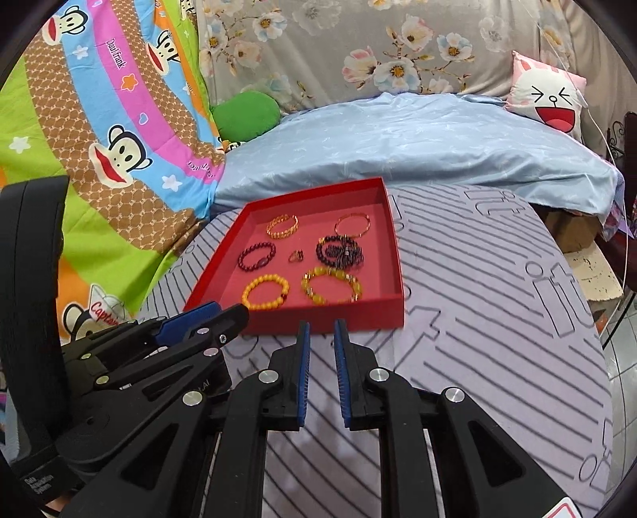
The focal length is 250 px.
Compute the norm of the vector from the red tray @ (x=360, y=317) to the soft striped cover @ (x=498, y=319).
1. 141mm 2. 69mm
1

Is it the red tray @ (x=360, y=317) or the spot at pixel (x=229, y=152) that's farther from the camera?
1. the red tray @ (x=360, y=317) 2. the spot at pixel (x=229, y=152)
2

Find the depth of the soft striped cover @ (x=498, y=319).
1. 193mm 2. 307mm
1

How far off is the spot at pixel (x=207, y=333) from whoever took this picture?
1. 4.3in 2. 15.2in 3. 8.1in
1

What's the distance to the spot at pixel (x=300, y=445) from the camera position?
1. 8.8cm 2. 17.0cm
2

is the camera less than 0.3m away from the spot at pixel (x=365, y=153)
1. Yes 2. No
2

